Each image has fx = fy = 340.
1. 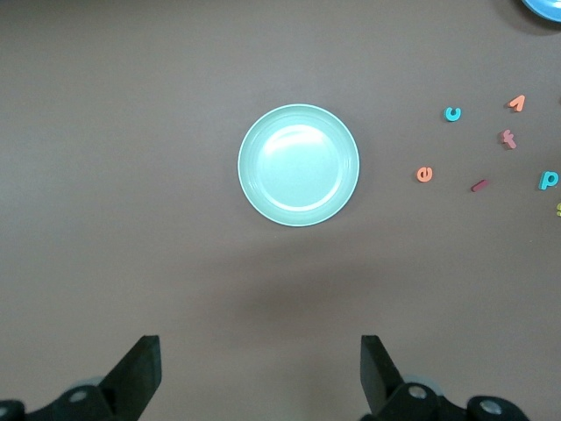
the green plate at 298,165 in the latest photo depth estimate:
22.4 in
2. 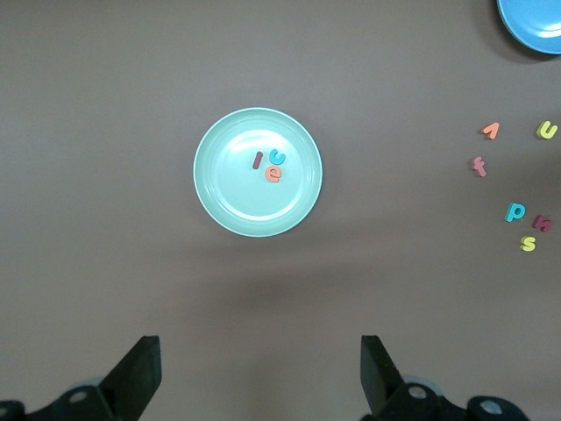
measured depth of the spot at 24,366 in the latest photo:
23.2 in
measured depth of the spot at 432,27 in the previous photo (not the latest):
21.4 in
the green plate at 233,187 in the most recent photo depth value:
21.2 in
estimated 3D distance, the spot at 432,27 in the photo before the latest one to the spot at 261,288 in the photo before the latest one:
20.5 in
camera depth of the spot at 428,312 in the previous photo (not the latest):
24.0 in
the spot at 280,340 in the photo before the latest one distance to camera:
24.4 in
